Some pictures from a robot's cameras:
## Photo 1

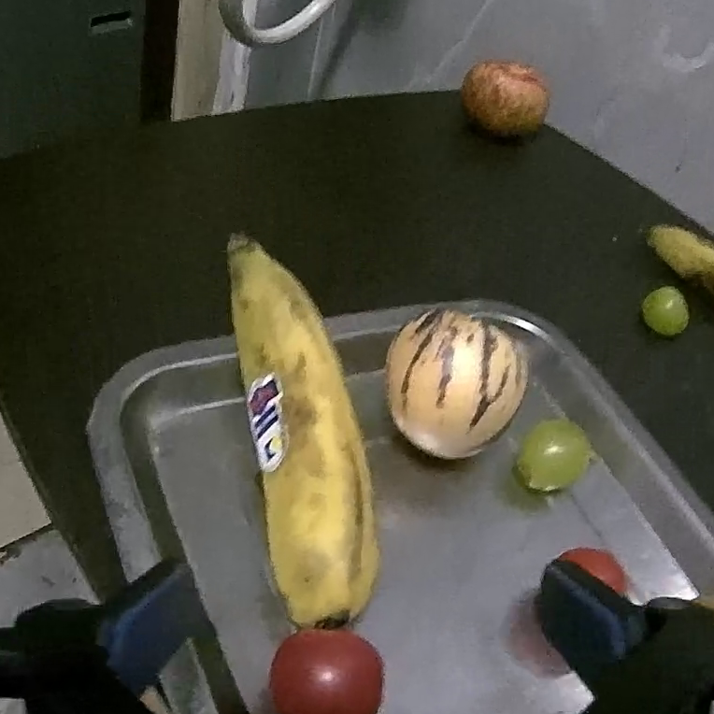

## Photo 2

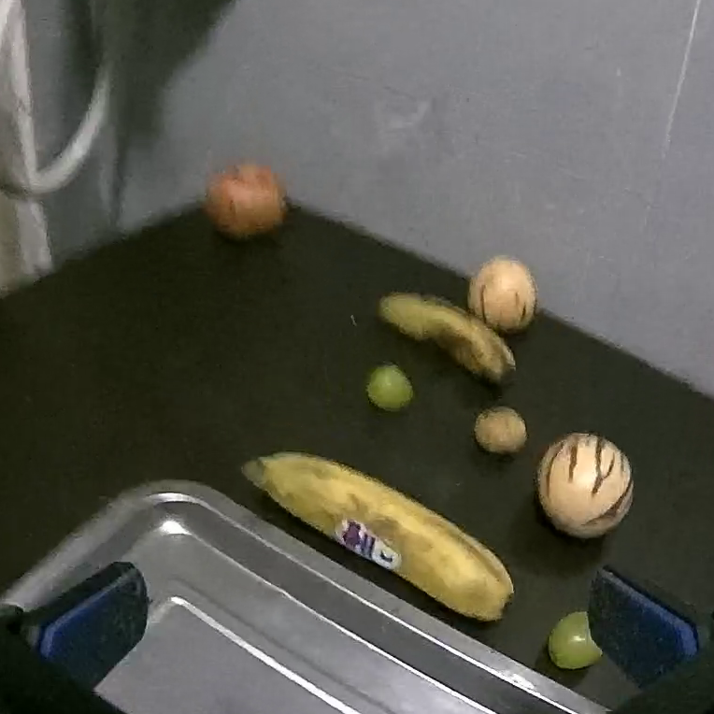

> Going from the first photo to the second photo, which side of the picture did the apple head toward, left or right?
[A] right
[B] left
B
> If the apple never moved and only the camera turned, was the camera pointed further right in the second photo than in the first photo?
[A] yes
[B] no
A
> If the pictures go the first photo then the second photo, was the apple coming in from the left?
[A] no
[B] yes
A
